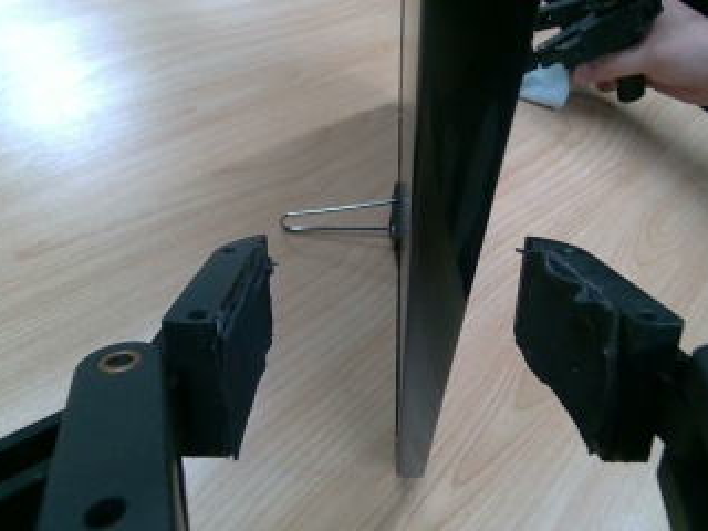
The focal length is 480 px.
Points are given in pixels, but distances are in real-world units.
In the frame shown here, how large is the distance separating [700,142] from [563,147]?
184mm

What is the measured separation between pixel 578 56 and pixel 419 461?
1.174 ft

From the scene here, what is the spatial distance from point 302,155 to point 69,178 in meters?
0.144

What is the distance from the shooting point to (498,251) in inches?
13.00

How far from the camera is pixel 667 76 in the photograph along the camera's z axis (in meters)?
0.407

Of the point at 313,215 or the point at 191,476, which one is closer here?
the point at 191,476

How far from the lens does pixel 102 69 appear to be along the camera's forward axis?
0.332 meters

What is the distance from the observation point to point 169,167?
0.976 ft

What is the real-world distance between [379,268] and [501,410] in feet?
0.346

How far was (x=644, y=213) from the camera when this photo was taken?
398 mm

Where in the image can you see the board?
[450, 222]

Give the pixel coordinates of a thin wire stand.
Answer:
[337,220]

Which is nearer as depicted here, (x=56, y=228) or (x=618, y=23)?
(x=56, y=228)

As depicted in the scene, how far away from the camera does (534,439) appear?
25.7 centimetres

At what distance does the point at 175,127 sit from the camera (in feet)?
1.043

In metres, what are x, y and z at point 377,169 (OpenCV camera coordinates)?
(0.017, -0.069, 0.345)

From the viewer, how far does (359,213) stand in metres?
0.317

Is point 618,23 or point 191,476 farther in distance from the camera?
point 618,23

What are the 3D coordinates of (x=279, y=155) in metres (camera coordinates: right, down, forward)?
(-0.051, -0.075, 0.328)
